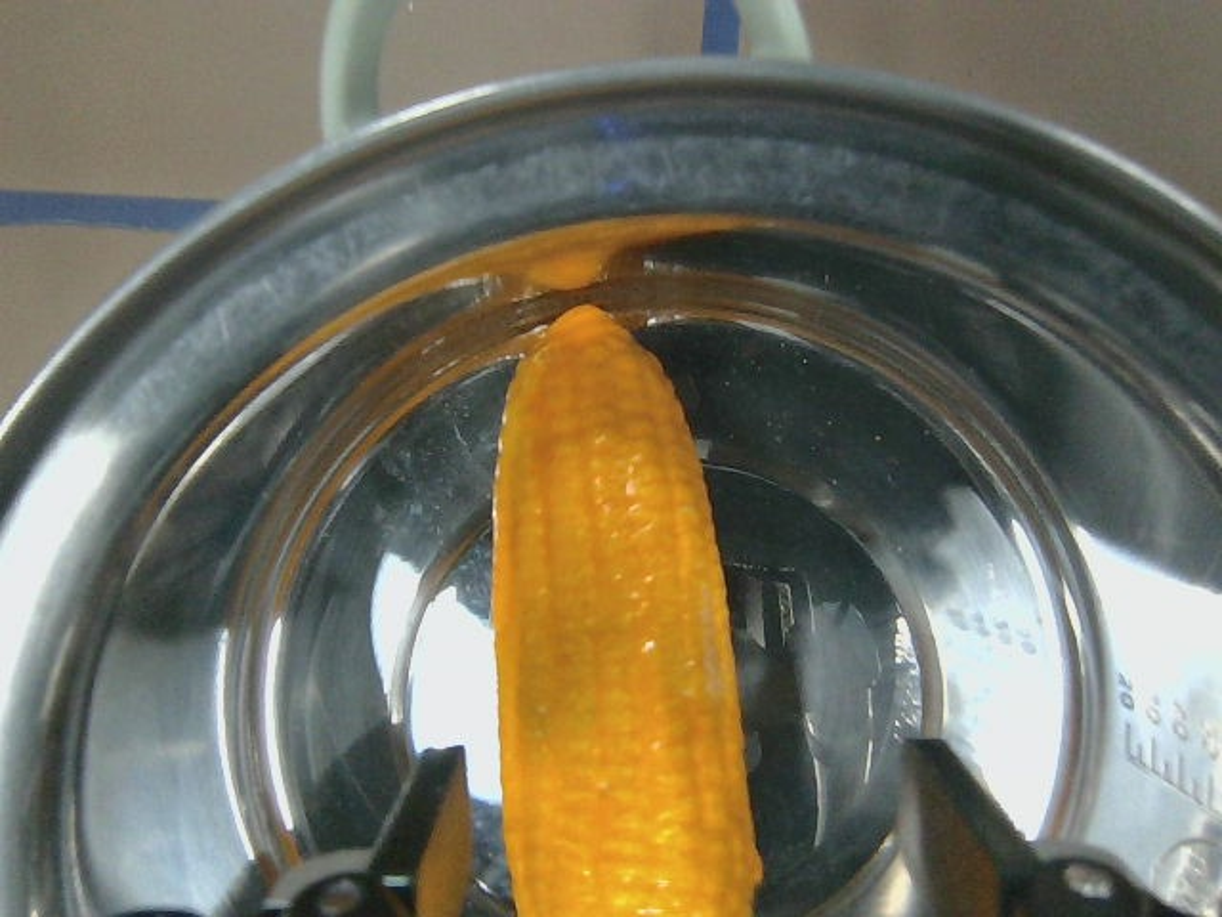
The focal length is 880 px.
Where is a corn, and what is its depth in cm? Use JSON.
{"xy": [621, 730], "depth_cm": 16.9}
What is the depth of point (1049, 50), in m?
0.243
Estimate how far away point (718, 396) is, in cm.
20.9
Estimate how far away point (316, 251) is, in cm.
12.9
